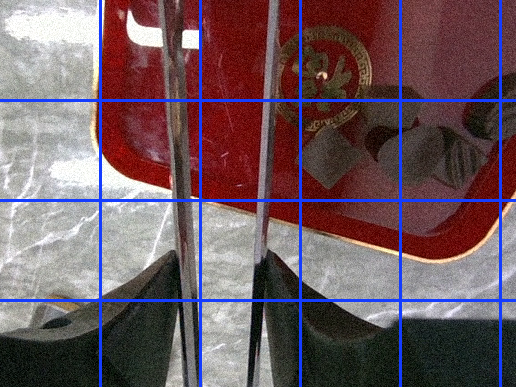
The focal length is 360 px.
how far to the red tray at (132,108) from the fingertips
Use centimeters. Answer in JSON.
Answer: {"result_cm": 11.9}
